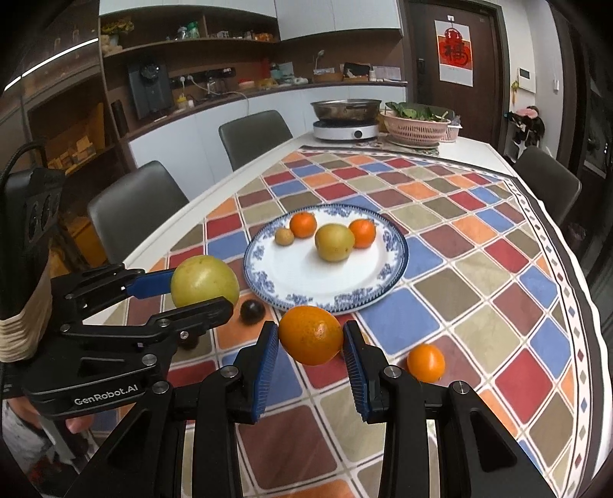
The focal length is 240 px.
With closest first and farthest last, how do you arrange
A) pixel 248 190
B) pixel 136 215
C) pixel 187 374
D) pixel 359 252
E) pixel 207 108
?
pixel 187 374 → pixel 359 252 → pixel 248 190 → pixel 136 215 → pixel 207 108

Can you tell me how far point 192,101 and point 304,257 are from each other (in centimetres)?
155.1

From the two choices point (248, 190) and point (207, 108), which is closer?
point (248, 190)

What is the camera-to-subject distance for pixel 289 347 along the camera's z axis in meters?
0.11

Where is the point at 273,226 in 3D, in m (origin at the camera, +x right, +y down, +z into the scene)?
(-0.057, -0.058, 0.364)

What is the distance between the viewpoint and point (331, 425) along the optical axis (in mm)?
161

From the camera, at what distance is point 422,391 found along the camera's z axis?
0.204 feet

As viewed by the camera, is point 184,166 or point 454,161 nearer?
point 454,161

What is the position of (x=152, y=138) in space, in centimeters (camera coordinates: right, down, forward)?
(-68.3, -54.1, 74.7)

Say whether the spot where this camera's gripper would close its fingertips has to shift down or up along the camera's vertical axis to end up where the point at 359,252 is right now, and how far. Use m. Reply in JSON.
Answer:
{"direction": "up", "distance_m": 0.052}

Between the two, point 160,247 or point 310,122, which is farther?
point 310,122

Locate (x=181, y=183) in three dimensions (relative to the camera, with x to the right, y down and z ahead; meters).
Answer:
(-0.618, -0.388, 0.971)

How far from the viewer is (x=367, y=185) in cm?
46.6

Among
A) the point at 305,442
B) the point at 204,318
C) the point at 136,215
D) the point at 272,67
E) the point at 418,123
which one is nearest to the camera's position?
the point at 204,318

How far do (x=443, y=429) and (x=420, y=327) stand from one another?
0.18 metres

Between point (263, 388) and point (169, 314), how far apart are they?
0.07 metres

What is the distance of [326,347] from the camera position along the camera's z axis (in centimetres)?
10.8

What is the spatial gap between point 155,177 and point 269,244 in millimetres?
721

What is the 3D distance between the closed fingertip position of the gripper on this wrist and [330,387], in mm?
95

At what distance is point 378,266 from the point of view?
0.28 m

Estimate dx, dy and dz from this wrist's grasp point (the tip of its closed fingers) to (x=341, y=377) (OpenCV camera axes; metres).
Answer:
(0.027, 0.065, 0.065)

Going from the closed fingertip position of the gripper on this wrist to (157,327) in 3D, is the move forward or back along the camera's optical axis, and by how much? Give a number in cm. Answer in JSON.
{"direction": "back", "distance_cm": 3.8}

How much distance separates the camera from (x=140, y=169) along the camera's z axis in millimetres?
680

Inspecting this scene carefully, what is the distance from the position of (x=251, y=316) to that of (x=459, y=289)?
24.3 centimetres

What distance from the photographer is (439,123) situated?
54.4cm

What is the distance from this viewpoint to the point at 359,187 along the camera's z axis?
1.503 feet

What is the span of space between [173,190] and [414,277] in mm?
884
